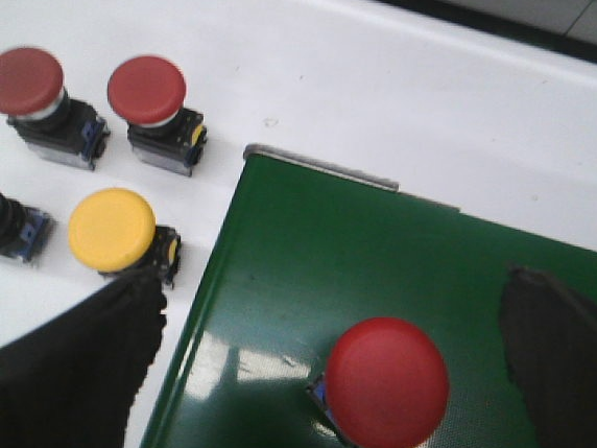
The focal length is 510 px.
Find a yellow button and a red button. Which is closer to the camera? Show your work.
Yellow button: pixel (112, 224), depth ≈ 23.1 cm
Red button: pixel (386, 375), depth ≈ 15.5 cm
Comparison: 15.5 < 23.1
Closer to the camera: red button
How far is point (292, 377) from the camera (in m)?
0.220
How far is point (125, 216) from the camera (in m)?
0.232
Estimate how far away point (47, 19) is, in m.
0.353
